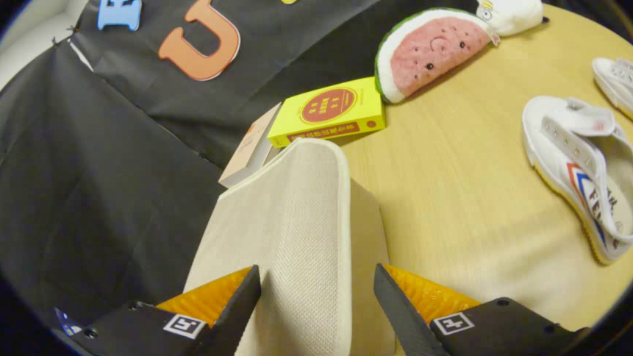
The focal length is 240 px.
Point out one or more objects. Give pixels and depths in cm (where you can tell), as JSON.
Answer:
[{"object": "tan carton", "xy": [248, 151], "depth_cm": 57.4}, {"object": "wooden table", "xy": [470, 210], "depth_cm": 23.4}, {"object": "yellow carton", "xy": [327, 111], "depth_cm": 49.8}, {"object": "beige fabric storage box", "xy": [365, 276]}, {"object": "watermelon-slice plush", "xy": [430, 52], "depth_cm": 34.9}, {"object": "small white plush", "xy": [511, 9]}]

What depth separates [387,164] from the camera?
0.40 meters

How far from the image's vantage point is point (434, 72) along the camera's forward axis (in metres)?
0.38

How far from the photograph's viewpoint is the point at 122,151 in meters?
0.70

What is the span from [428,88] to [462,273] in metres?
0.42

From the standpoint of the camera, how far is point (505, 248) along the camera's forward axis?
0.565 feet

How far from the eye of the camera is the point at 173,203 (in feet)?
2.63

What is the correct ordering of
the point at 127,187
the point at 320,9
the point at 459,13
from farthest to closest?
the point at 127,187, the point at 320,9, the point at 459,13

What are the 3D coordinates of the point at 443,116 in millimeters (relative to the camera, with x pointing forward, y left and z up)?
(361, -224, 121)

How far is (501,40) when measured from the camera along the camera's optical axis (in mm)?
322

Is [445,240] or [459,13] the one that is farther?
[459,13]

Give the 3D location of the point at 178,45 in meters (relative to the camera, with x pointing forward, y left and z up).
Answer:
(0.635, 0.529, 0.553)

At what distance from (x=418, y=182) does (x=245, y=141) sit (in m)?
0.53

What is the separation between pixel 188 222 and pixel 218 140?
1.360 ft

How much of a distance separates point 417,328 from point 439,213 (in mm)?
226

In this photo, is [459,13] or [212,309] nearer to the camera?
[212,309]

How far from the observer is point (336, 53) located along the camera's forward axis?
641 mm

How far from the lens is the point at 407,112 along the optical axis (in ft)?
1.45
